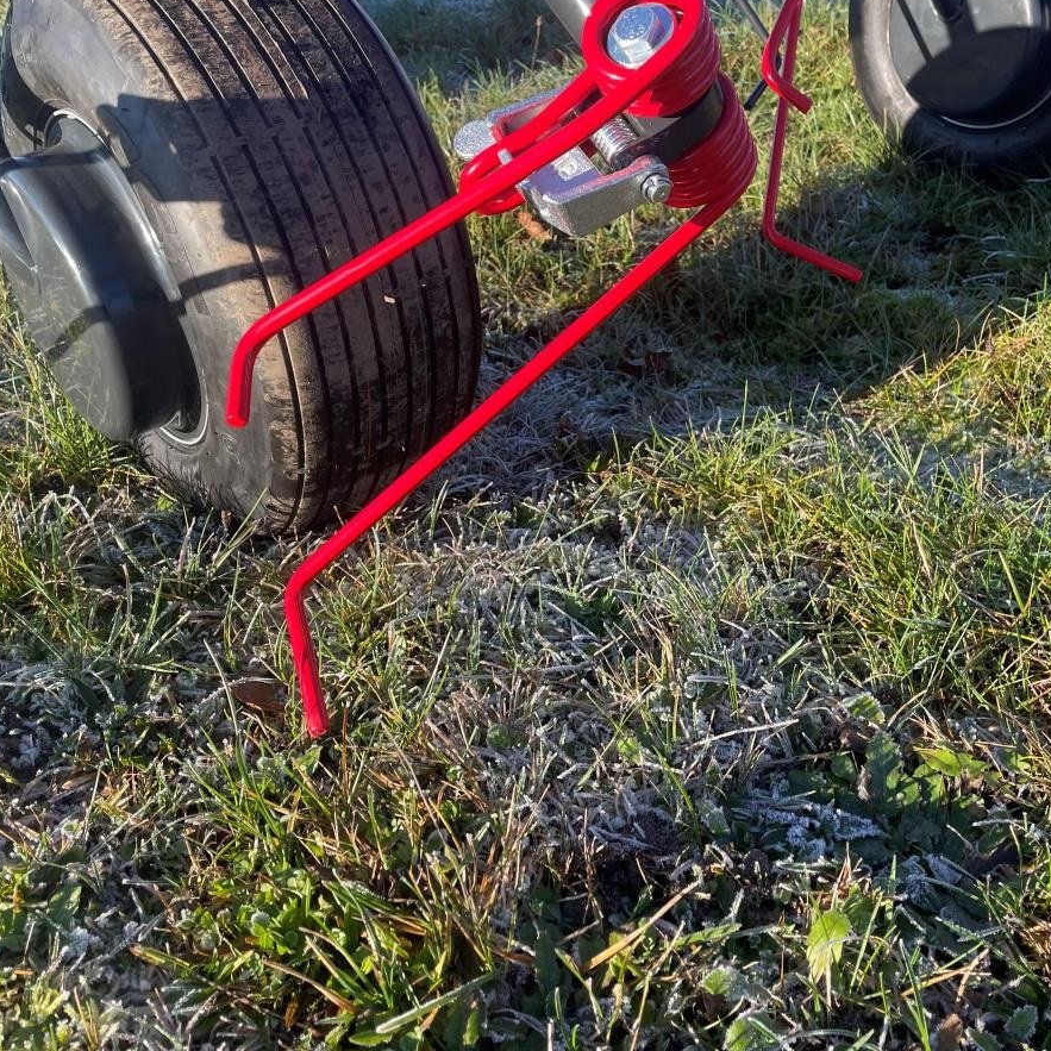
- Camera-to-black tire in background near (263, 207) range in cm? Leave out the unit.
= 86.0
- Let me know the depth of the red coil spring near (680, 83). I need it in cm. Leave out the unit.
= 77.2
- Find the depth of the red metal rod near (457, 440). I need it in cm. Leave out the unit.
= 85.2
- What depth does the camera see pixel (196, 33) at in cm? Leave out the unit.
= 88.6
